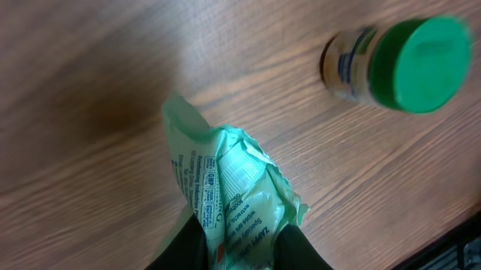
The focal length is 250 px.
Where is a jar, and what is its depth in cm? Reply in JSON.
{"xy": [394, 66], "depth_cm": 16.1}
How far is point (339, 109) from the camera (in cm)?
25.7
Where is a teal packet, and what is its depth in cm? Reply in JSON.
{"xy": [244, 202], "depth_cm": 7.3}
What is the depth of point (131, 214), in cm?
22.8
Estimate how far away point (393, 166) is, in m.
0.307
